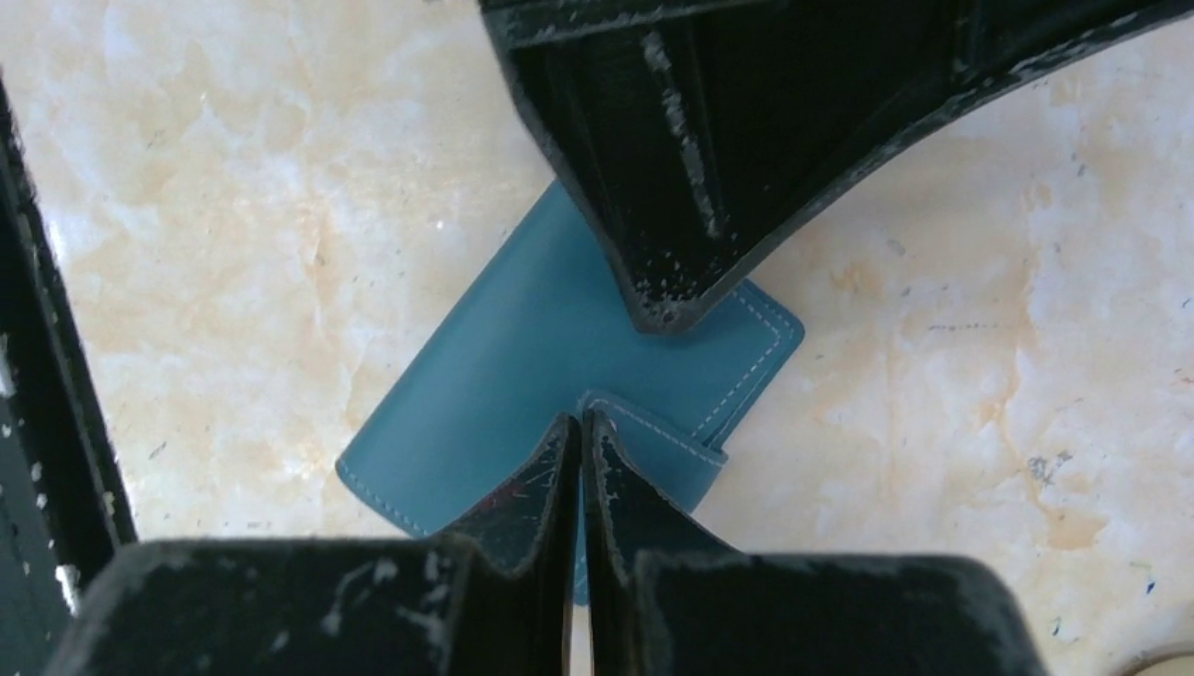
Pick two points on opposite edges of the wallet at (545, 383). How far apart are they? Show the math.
Actual size ≈ 8.2 cm
Edge pixels: (449, 313), (701, 498)
Apparent size = √((701 − 449)² + (498 − 313)²) = 313 px
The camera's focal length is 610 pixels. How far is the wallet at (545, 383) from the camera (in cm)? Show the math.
Distance from the camera = focal length × actual size / apparent size = 610 × 8.2 / 313 = 16.0 cm
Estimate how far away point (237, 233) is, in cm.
15.4
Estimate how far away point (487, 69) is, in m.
0.153
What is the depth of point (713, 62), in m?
0.091
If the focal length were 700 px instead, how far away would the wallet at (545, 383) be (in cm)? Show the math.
Distance from the camera = focal length × actual size / apparent size = 700 × 8.2 / 313 = 18.3 cm
